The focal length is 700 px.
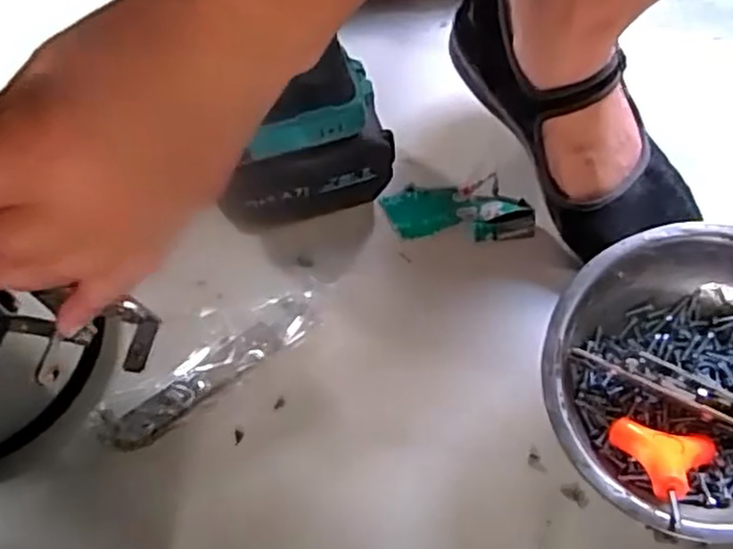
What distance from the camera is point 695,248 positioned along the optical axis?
1.337 feet

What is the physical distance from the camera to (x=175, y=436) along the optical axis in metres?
0.445

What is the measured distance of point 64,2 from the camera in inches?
31.59

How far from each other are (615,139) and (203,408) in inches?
12.32

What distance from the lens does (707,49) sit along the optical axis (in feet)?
1.927

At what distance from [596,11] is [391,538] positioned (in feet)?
1.040

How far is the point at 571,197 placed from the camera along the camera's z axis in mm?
454

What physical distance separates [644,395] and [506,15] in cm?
25.7

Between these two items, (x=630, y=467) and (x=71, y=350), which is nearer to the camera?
(x=630, y=467)

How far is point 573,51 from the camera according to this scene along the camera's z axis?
0.418 m

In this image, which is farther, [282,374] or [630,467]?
[282,374]

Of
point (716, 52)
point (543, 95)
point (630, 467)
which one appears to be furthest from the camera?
point (716, 52)

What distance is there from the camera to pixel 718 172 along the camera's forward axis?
0.570m

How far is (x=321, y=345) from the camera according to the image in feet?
1.534

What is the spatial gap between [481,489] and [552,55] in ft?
0.858

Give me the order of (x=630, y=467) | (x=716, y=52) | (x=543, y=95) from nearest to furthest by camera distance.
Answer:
(x=630, y=467)
(x=543, y=95)
(x=716, y=52)

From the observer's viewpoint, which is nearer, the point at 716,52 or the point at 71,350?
the point at 71,350

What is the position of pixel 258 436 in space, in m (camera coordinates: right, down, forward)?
(-0.066, 0.103, 0.445)

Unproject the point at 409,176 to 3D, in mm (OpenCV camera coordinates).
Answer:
(35, -69, 531)

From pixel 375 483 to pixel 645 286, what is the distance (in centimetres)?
20.7

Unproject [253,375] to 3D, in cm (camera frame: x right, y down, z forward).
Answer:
(-7.0, 6.7, 46.0)

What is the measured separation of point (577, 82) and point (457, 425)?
0.222m

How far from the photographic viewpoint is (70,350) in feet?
1.604
